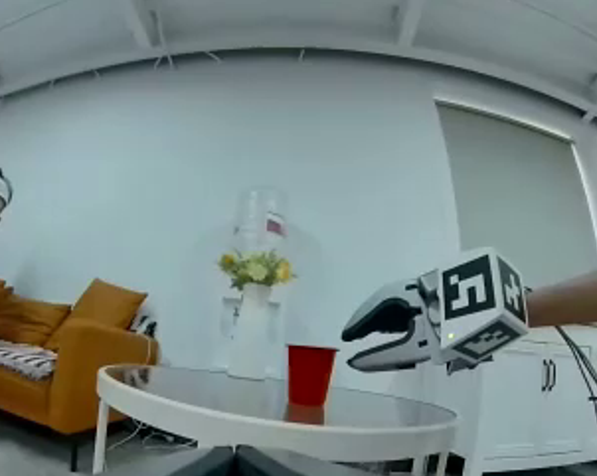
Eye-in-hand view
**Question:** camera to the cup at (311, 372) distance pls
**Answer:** 0.36 m, roughly.

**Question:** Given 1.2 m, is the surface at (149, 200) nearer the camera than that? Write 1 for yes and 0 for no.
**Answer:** 0

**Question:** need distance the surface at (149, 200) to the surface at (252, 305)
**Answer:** 1.35 m or so.

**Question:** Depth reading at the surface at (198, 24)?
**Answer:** About 2.13 m.

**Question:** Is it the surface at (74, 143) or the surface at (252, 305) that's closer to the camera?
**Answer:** The surface at (252, 305) is nearer.

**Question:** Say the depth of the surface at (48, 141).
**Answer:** About 1.93 m.

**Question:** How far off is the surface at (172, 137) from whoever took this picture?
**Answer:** Somewhere near 1.92 m.

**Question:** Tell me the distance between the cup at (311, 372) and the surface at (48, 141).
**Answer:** Just about 2.75 m.

